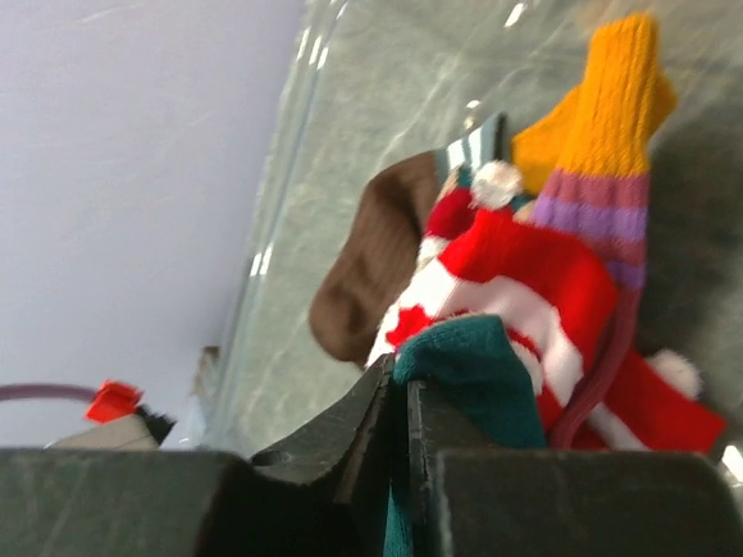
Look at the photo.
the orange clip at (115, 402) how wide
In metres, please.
About 0.020 metres
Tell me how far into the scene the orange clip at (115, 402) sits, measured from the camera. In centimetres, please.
About 23.4 centimetres
